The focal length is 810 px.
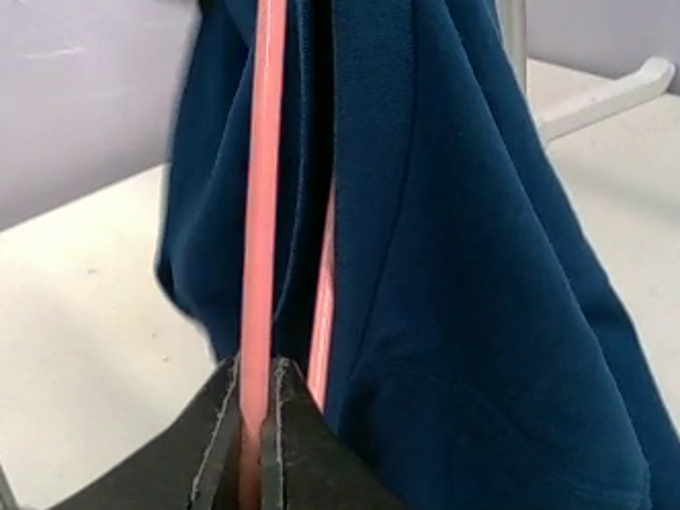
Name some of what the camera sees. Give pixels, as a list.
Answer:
- t-shirt (457,195)

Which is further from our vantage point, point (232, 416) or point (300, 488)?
point (232, 416)

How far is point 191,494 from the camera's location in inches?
3.27

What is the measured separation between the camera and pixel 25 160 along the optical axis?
0.829 m

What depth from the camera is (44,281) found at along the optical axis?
0.707 metres

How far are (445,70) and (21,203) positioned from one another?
2.537 feet

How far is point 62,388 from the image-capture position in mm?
573

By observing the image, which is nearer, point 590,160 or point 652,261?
point 652,261

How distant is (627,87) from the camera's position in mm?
809

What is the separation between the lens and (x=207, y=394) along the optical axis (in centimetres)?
12.1

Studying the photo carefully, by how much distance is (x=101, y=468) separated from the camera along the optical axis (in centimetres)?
50.0

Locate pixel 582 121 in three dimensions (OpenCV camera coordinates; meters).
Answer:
(0.233, -0.128, 0.791)

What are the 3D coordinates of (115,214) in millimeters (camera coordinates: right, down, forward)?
(-226, -41, 800)

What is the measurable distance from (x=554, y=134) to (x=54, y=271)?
0.486m

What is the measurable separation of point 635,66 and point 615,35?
39mm

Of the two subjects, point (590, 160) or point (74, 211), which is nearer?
point (590, 160)

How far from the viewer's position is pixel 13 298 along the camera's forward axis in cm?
69.1

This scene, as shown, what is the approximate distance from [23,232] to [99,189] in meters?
0.116
